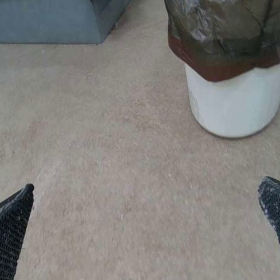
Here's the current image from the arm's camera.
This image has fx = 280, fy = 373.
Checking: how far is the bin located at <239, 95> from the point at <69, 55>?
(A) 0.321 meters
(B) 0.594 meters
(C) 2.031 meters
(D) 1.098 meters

(B) 0.594 meters

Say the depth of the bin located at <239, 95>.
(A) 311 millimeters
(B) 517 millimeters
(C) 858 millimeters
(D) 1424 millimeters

(B) 517 millimeters

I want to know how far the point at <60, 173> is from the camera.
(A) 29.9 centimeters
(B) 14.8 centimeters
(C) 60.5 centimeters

(C) 60.5 centimeters

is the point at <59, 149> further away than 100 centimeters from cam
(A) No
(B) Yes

(A) No

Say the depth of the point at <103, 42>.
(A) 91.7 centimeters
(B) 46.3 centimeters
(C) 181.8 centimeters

(A) 91.7 centimeters

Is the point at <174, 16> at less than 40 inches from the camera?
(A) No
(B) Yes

(B) Yes

